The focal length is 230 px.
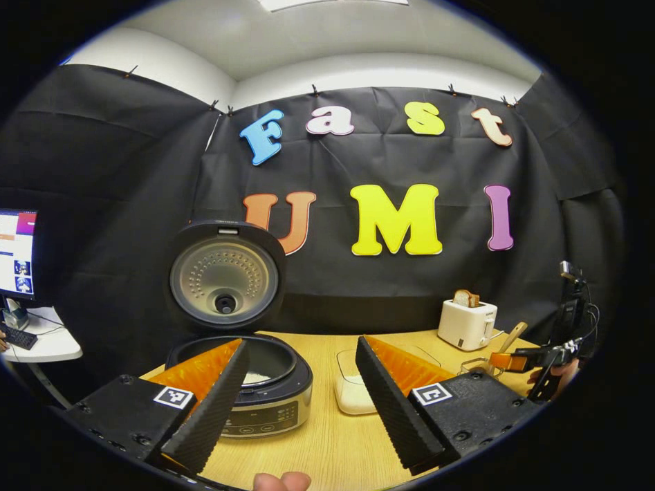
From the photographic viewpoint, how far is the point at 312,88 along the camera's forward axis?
882 mm

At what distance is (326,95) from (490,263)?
109.0 centimetres

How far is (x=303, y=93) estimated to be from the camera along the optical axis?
879 mm

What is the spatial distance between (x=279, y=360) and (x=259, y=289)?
0.15 meters

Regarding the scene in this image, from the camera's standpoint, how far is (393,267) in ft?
2.40

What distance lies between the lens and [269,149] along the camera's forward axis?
0.87m

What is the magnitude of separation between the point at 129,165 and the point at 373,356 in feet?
3.31

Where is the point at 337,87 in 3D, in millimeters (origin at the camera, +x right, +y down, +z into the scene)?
(77, -907, 848)

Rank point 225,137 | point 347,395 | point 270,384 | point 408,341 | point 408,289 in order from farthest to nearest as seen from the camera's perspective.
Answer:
point 225,137 → point 408,289 → point 408,341 → point 347,395 → point 270,384

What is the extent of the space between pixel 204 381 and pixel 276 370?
32.8cm

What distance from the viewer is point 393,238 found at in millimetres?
735

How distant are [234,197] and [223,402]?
0.92 meters

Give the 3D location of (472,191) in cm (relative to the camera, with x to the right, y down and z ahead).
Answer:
(53.8, -22.3, 66.8)

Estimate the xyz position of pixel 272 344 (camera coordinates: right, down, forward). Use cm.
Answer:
(-9.5, 20.4, 35.5)

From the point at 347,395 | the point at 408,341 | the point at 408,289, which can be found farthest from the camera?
the point at 408,289

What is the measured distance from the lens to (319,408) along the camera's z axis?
1.003 ft

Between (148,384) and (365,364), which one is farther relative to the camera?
(365,364)

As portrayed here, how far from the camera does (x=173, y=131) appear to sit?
2.280 feet

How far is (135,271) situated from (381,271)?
36.48 inches

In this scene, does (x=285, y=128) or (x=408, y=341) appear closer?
(x=408, y=341)

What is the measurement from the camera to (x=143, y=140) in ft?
1.88

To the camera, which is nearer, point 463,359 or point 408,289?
point 463,359

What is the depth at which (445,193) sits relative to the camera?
0.70 metres
